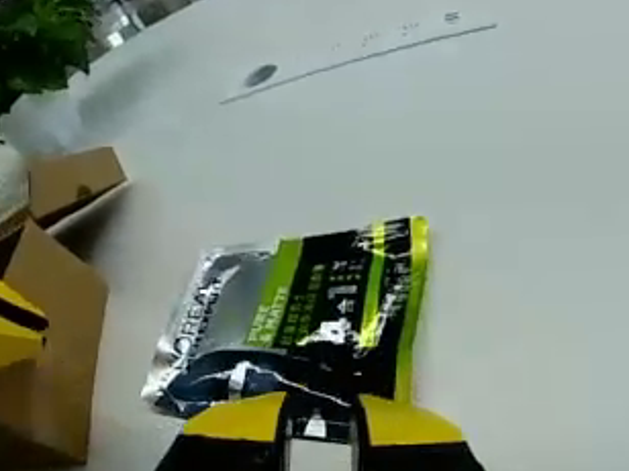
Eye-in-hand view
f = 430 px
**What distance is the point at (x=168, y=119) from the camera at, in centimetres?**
49 cm

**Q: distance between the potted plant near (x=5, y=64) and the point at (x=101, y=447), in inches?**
24 in

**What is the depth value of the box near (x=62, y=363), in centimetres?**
24 cm

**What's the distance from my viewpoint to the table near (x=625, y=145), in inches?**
8 in

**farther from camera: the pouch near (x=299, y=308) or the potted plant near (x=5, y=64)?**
The potted plant

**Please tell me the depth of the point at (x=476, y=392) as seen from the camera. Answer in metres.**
0.16 m

